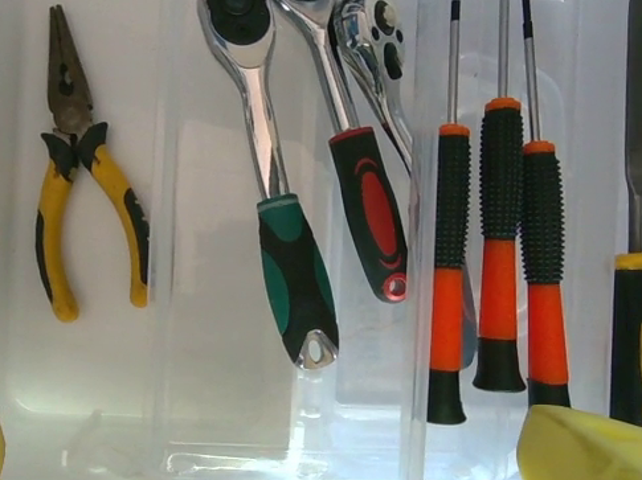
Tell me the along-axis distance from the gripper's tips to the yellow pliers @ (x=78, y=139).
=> about 19.1 centimeters
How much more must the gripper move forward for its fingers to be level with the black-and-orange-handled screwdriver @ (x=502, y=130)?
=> about 9.9 centimeters
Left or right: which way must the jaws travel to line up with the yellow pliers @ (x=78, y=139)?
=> left
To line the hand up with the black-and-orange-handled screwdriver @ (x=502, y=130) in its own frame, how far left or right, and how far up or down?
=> right 7.8 centimeters, up 3.0 centimeters
